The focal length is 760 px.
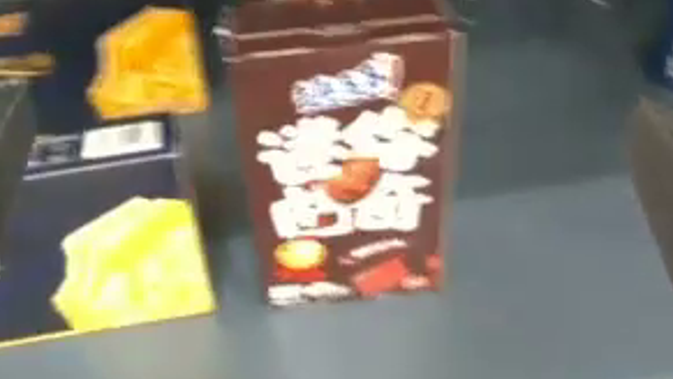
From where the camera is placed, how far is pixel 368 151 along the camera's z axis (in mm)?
330

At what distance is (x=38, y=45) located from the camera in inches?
18.34

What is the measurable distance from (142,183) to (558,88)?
31.6 centimetres

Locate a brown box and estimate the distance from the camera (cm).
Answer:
[343,153], 32.8 cm

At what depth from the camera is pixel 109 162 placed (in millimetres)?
316

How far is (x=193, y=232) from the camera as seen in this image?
0.349m

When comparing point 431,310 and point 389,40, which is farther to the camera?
point 431,310

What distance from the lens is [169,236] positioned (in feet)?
1.142

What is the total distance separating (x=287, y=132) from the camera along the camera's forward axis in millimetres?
316

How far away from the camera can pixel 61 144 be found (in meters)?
0.323

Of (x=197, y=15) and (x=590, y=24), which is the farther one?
(x=590, y=24)

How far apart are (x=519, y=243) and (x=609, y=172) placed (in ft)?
0.275

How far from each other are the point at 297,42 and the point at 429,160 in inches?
3.31

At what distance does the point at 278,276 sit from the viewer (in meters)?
0.377

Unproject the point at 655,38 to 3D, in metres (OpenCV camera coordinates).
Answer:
(0.208, -0.100, 0.513)

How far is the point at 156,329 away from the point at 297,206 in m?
0.106

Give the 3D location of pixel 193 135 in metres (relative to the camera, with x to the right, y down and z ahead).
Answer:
(-0.097, -0.037, 0.506)

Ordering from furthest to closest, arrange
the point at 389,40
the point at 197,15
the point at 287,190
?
the point at 197,15 > the point at 287,190 > the point at 389,40
